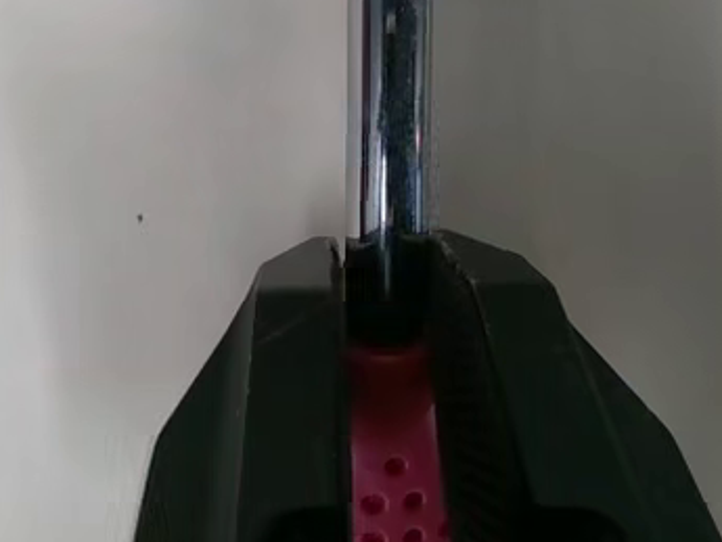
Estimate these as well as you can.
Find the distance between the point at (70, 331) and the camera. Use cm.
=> ~10.3 centimeters
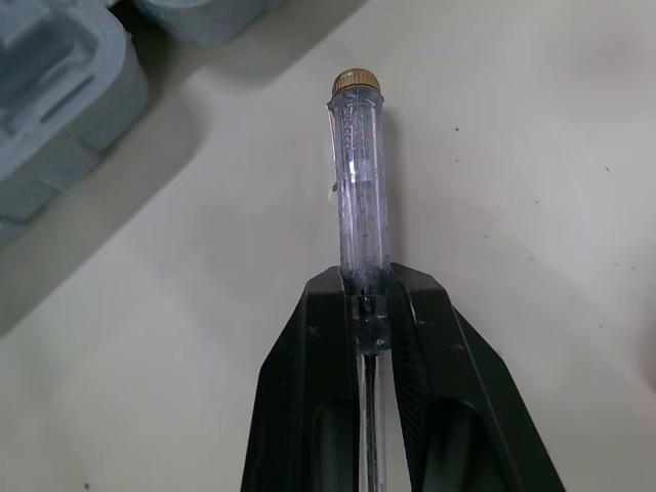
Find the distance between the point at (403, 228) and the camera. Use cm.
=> ~10.0 centimeters
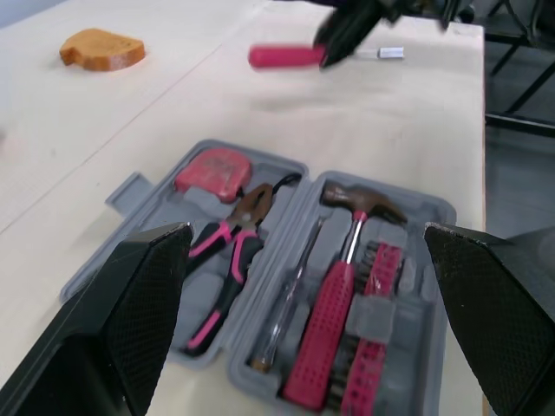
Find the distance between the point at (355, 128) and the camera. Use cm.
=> ~39.4 centimeters
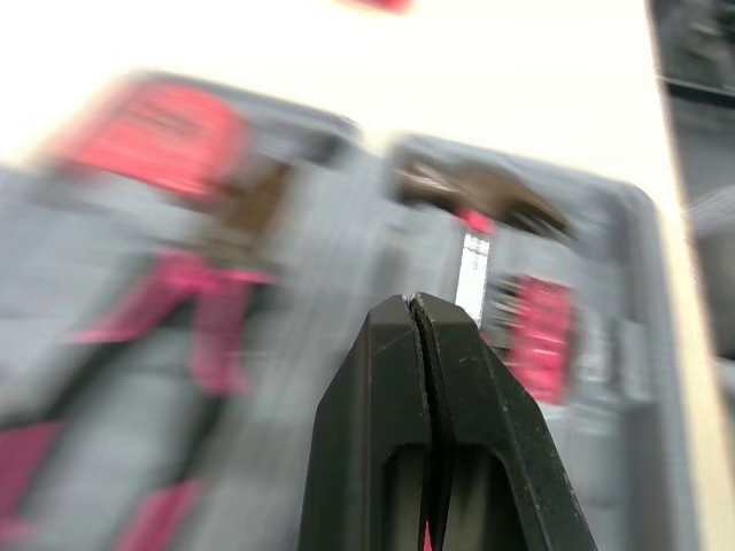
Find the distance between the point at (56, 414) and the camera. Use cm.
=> ~13.3 centimeters
